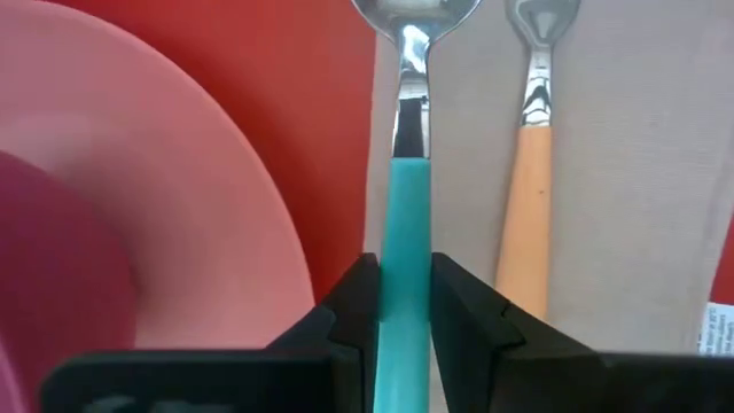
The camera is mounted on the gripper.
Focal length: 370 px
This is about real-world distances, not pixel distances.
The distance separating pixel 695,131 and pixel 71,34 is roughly twenty-two centimetres.
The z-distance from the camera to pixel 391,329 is ten centimetres.
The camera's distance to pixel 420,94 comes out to nine centimetres.
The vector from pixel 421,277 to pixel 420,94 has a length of five centimetres.
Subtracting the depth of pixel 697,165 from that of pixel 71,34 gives three centimetres.
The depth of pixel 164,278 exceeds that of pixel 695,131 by five centimetres.
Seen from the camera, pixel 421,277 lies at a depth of ten centimetres.
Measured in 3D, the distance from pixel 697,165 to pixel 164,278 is twenty centimetres.
